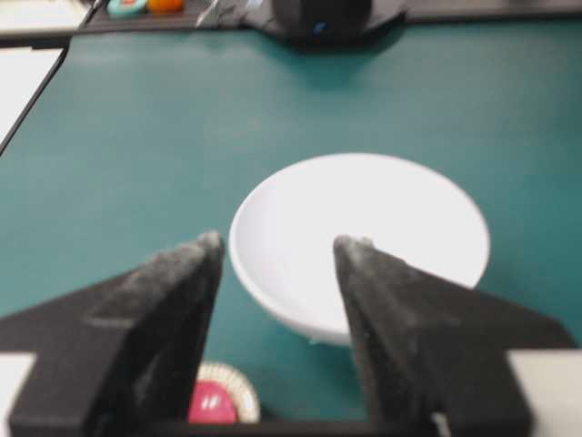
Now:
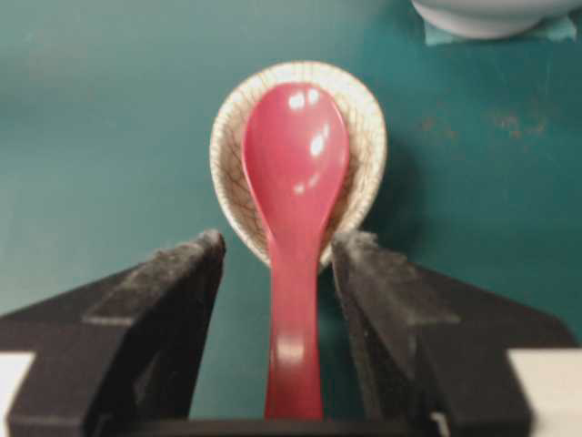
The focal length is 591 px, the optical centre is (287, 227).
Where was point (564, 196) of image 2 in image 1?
out of view
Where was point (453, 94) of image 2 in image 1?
[323, 391]
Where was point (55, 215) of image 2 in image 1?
out of view
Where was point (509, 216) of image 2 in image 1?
out of view
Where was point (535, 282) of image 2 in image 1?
out of view
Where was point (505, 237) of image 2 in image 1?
out of view
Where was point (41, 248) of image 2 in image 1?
out of view
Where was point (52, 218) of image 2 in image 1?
out of view
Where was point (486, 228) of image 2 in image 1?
out of view
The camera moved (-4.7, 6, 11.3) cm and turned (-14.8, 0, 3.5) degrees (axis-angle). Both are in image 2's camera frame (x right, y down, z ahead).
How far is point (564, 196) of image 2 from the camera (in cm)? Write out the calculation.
Match in image 1: out of view, so can't triangulate
Depth by eye ≈ 22.0 cm
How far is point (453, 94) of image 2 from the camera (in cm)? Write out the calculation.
Match in image 1: (323, 391)
Lens distortion: small
Corrected for the turn = (323, 391) rotated by (14.8, 0, -3.5) degrees = (327, 232)
Parallax in y = 232 − 94 = 138 px
Pixels from centre = 232 − 227 = 5 px
Depth = (focal length × move down − pixels from centre × move ahead) ÷ parallax = (591 × 6 − 5 × 11.3) ÷ 138 = (3546 − 56.5) ÷ 138 = 3489.5 ÷ 138 = 25.3 cm
